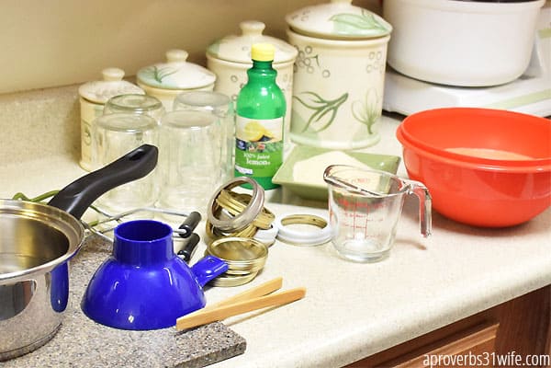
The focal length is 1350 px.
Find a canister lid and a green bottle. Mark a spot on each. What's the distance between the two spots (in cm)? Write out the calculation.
Canister lid: at (245, 43), depth ≈ 197.4 cm
Green bottle: at (259, 120), depth ≈ 185.2 cm
Gap across the image ≈ 12.0 cm
Depth gap = 197.4 - 185.2 = 12.2 cm
Distance = √(gap across the image² + depth gap²) = √(12.0² + 12.2²) = 17.1 cm
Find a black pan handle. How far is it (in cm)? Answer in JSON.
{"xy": [106, 180], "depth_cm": 163.5}
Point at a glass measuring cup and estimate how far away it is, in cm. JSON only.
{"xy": [369, 210], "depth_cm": 171.5}
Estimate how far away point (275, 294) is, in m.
1.56
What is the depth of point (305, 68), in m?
2.04
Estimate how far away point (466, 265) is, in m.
1.70
